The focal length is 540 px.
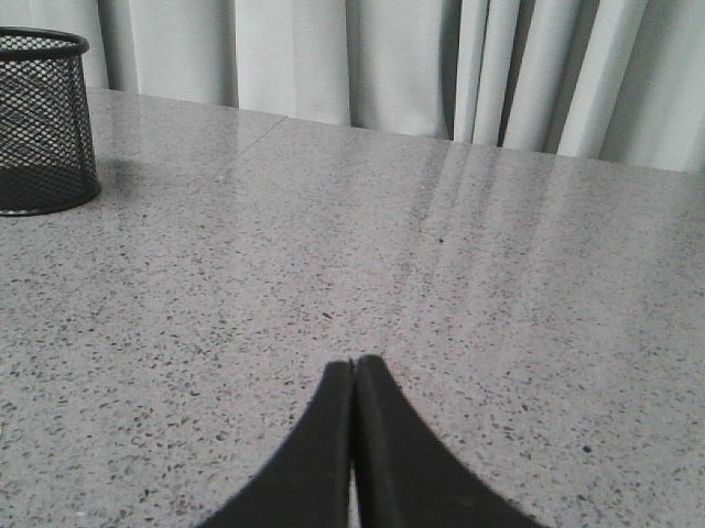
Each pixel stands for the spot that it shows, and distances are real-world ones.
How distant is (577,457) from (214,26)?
54.9cm

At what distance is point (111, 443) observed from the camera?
7.48 inches

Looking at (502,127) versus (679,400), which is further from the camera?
(502,127)

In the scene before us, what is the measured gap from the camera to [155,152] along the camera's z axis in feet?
1.498

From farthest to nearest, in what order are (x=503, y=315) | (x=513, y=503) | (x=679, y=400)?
(x=503, y=315) → (x=679, y=400) → (x=513, y=503)

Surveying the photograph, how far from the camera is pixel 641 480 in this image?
0.655 ft

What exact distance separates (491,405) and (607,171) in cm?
39.4

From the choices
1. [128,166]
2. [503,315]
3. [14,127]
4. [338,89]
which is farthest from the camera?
[338,89]

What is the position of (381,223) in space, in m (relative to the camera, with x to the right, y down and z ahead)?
(0.017, -0.020, 0.374)

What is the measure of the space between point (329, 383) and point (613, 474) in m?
0.153

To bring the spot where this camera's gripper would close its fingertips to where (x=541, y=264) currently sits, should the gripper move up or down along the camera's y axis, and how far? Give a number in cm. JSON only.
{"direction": "up", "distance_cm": 2.4}

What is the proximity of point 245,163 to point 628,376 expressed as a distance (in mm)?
326

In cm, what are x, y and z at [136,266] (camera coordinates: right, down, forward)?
(-11.9, 0.8, 29.3)

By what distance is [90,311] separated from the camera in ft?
0.836

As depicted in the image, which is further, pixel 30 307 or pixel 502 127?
pixel 502 127

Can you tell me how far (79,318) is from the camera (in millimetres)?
250

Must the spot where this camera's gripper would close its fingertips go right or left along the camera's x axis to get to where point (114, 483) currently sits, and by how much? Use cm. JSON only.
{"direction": "left", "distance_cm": 7.9}

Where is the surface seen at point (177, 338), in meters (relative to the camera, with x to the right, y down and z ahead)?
(-0.081, 0.039, 0.244)

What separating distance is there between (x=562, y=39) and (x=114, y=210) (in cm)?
44.2

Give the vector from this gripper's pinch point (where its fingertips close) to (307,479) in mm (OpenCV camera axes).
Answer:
(-7, -2, -46)

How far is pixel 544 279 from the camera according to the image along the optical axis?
327 millimetres

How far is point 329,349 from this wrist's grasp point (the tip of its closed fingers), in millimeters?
132

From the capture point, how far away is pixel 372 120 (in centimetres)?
62.1

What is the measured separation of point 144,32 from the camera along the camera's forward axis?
1.908ft

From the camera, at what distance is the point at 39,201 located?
0.333 m

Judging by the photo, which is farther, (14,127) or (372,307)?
(14,127)

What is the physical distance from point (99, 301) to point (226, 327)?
64mm
